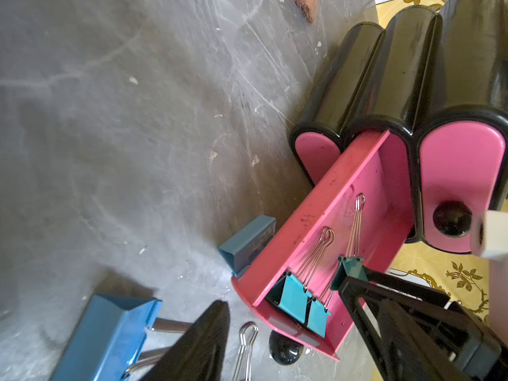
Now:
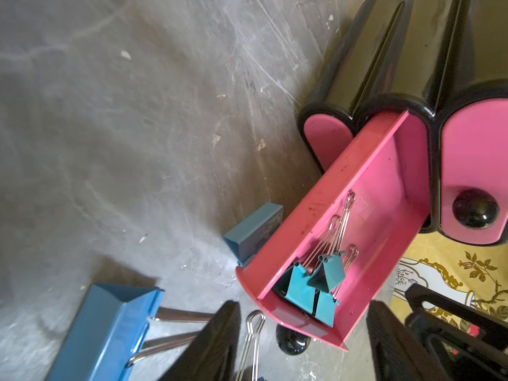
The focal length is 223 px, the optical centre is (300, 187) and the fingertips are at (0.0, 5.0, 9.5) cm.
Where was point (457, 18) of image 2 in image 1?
[430, 49]
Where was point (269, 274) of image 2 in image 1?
[263, 282]
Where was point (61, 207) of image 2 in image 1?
[68, 219]
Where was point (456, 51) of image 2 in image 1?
[429, 79]
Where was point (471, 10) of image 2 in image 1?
[442, 43]
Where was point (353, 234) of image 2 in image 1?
[342, 245]
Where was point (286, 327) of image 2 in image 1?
[279, 333]
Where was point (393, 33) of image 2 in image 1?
[375, 60]
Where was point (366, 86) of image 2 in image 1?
[352, 107]
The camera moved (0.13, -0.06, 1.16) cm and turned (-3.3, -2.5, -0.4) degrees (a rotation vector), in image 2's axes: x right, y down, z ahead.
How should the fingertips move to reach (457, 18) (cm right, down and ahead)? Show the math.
In image 1: (430, 49)
Lens distortion: small
Without the rotation = (430, 49) rotated by (3.3, 2.5, 0.4) degrees = (450, 27)
Shift in y = 27 - 18 = 9 px, too small to triangulate
Depth: about 19.6 cm
Right of the camera: about 13.9 cm
Down from the camera: about -14.1 cm
From the fingertips = (right, down, depth) - fingertips = (13.9, -14.1, 19.6) - (0.0, 5.0, 9.5) = (13.9, -19.1, 10.1) cm
Would the fingertips close on that exact spot? no
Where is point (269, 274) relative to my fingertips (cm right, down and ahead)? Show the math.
In image 1: (263, 282)
Lens distortion: small
Without the rotation = (263, 282) rotated by (3.3, 2.5, 0.4) degrees = (273, 266)
Shift in y = 266 - 274 = -8 px, too small to triangulate
Depth: about 13.0 cm
Right of the camera: about -1.8 cm
Down from the camera: about 4.7 cm
From the fingertips = (right, down, depth) - fingertips = (-1.8, 4.7, 13.0) - (0.0, 5.0, 9.5) = (-1.8, -0.3, 3.5) cm
Would the fingertips close on that exact spot? no
